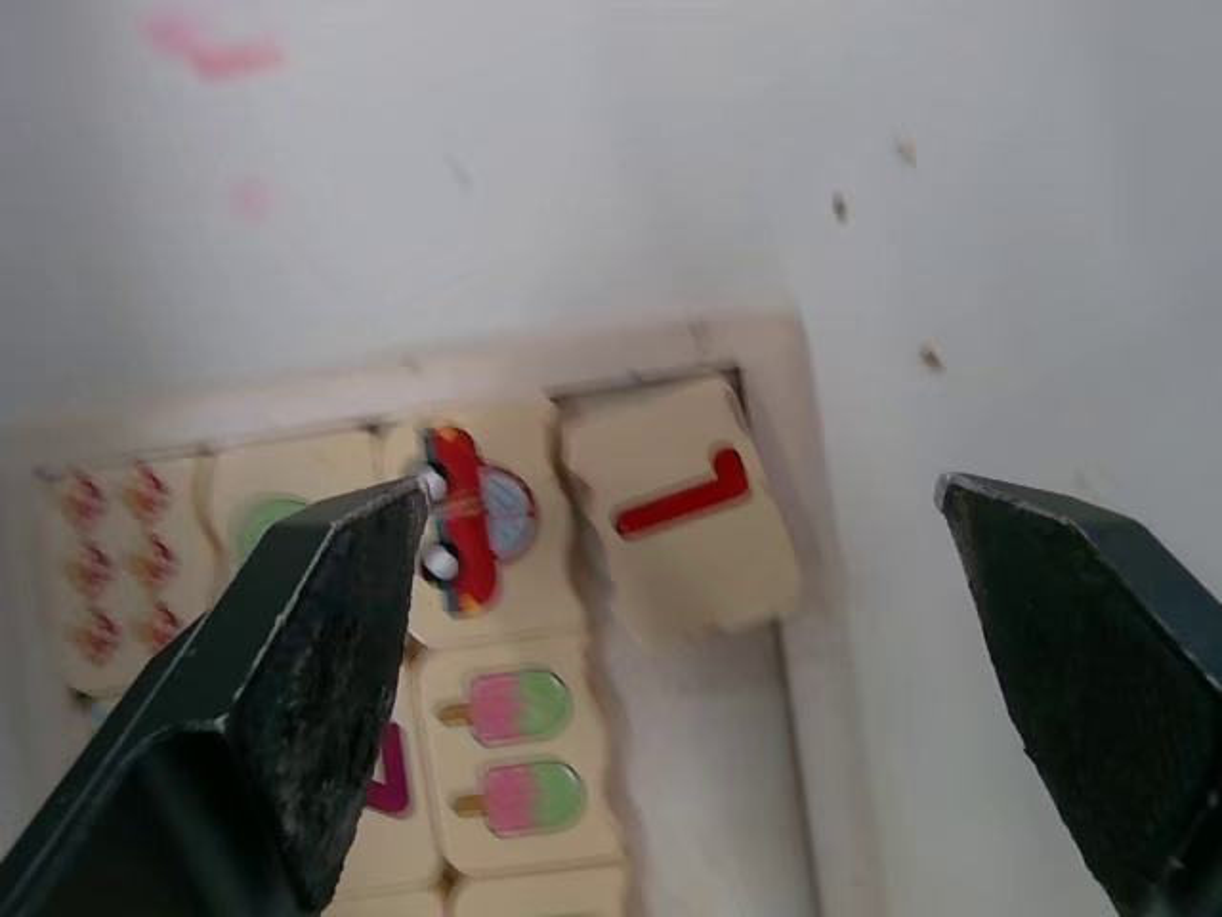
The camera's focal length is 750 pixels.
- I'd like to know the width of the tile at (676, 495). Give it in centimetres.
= 2.6
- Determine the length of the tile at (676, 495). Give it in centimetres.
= 3.7
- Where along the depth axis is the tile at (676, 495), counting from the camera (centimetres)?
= 11.1
